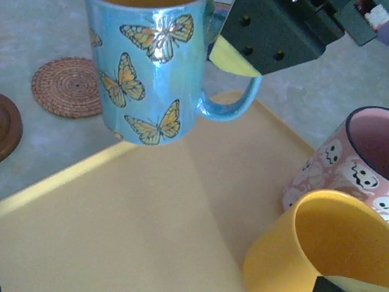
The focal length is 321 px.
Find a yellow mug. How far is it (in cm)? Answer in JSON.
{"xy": [322, 257], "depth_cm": 28.4}
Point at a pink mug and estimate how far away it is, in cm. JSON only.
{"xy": [363, 167], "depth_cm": 23.6}
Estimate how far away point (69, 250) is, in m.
0.281
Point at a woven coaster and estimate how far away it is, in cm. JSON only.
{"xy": [68, 87], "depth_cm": 39.2}
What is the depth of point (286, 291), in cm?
22.9
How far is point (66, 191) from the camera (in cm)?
31.3
